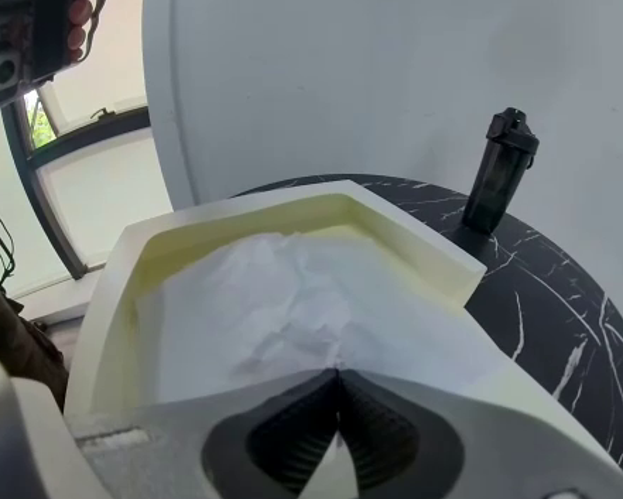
What distance separates the black bottle @ column 500, row 171 from the camera? Report lengths in centimetres.
27 centimetres
What depth does the camera see the point at column 475, row 216 at? Report lengths in centimetres.
34 centimetres
Compare the depth of the point at column 370, row 72 and the point at column 502, row 300; which is closer to the camera?
the point at column 502, row 300
the point at column 315, row 168 or the point at column 201, row 115 nearer to camera
the point at column 201, row 115
Can you tell how far the point at column 287, row 118 is from the camera? Report lengths in centimetres.
88 centimetres
Work out how far the point at column 170, row 160 is from the black bottle @ column 500, row 171. Report lengths in centimetres.
108 centimetres
Distance of the point at column 170, row 160 from the lens? Report lengths in centimetres.
80 centimetres
